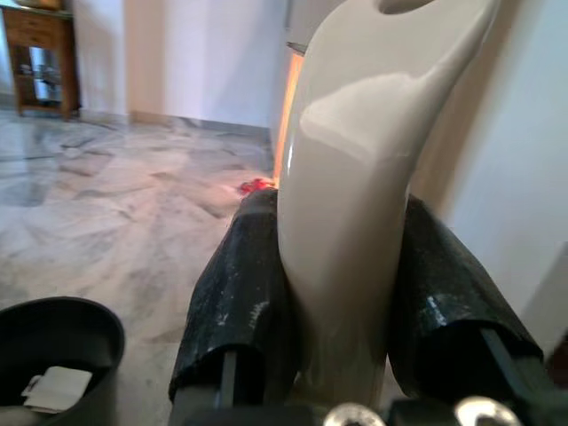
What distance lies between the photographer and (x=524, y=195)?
886 mm

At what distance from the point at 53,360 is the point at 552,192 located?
1.196 m

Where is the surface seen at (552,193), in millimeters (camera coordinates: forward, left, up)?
(827, -613, 33)

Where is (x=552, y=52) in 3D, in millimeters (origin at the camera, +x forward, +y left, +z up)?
(850, -626, 365)

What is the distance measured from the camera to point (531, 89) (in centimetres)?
89.8

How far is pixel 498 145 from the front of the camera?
3.220 ft

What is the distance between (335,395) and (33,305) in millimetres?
894

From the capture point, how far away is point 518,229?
0.893 metres

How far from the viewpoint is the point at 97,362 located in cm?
82.0

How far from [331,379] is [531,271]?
0.984m

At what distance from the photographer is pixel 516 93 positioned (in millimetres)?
938

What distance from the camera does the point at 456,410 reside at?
0.233ft

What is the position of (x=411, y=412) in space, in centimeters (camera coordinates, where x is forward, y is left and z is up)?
(7.5, -2.6, -4.3)

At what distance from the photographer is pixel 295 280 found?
2.45 inches

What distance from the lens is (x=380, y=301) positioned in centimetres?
6.2
